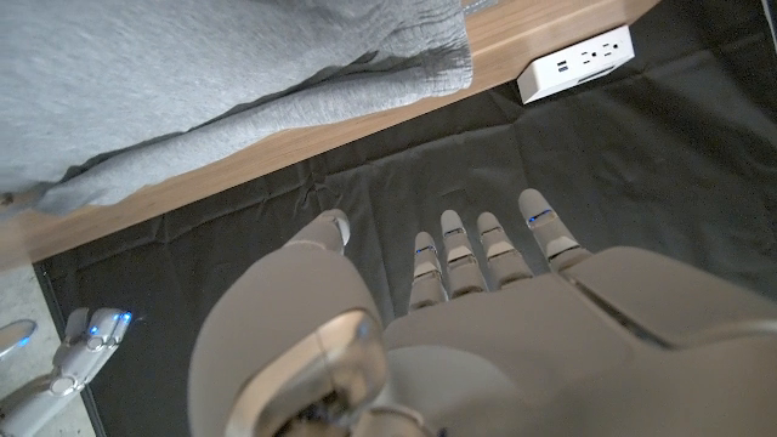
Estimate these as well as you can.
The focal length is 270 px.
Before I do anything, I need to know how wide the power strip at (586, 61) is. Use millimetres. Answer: 53 millimetres
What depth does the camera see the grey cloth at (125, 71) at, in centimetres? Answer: 16.7 centimetres
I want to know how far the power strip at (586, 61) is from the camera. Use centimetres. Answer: 41.4 centimetres
